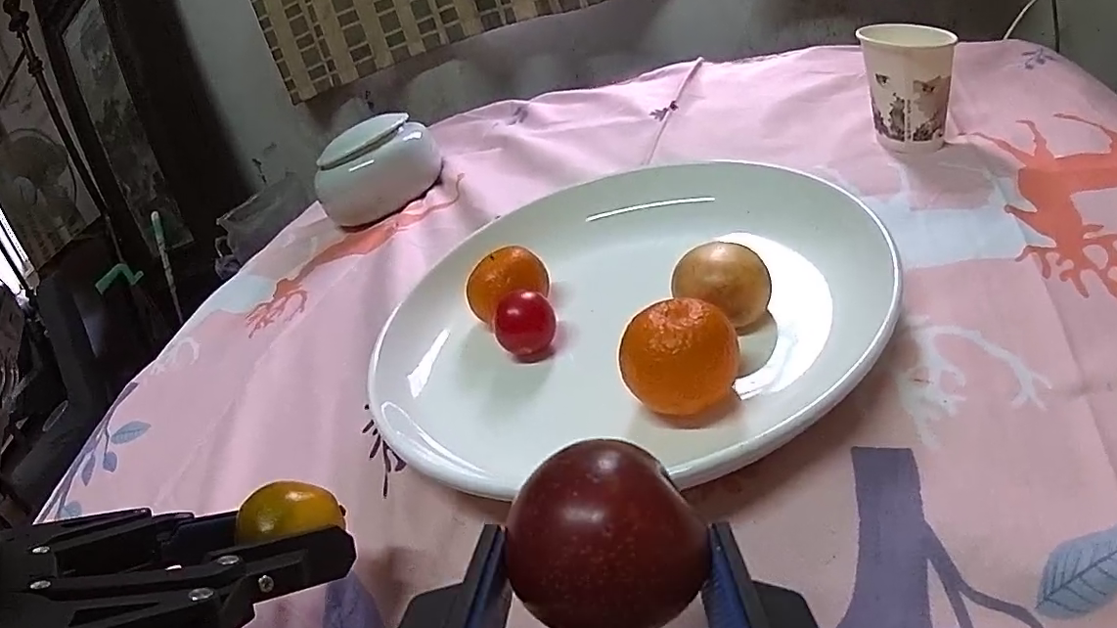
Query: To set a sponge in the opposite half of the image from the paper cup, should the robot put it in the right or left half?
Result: left
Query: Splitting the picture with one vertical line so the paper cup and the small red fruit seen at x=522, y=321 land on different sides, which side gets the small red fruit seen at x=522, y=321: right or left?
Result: left
